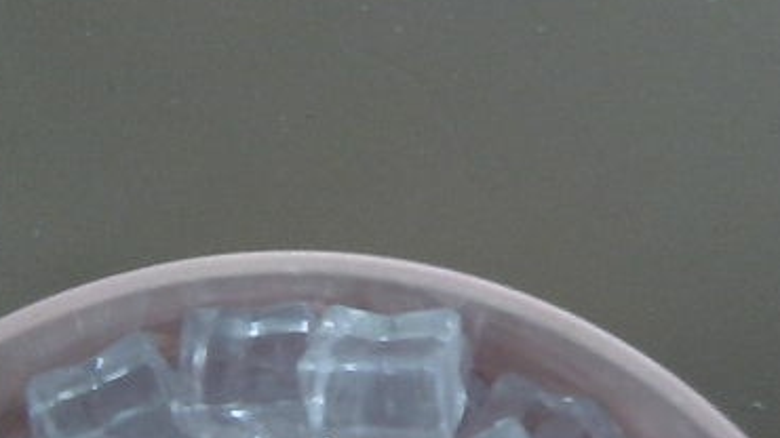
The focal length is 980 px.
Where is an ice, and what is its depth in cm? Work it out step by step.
Location: (382, 377)
Opposite edges: (302, 387), (464, 390)
Apparent size = √((464 - 302)² + (390 - 387)²) = 162 px
True size ≈ 2.8 cm
Distance = focal length × true size / apparent size = 980 × 2.8 / 162 = 16.9 cm
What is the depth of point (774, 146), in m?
0.247
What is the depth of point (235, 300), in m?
0.164
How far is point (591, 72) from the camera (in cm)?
24.9
